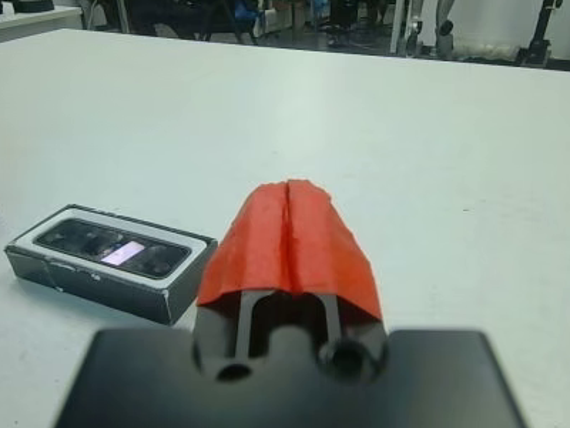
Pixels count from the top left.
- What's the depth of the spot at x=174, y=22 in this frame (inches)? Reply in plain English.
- The spot at x=174, y=22 appears at a camera distance of 98.0 inches.
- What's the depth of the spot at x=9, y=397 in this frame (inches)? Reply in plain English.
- The spot at x=9, y=397 appears at a camera distance of 6.9 inches.
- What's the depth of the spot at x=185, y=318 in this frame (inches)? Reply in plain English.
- The spot at x=185, y=318 appears at a camera distance of 8.3 inches.
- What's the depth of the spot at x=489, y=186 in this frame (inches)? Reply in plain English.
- The spot at x=489, y=186 appears at a camera distance of 12.6 inches.
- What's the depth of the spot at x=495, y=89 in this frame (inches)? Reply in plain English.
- The spot at x=495, y=89 appears at a camera distance of 19.9 inches.
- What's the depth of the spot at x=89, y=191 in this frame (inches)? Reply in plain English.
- The spot at x=89, y=191 appears at a camera distance of 12.5 inches.
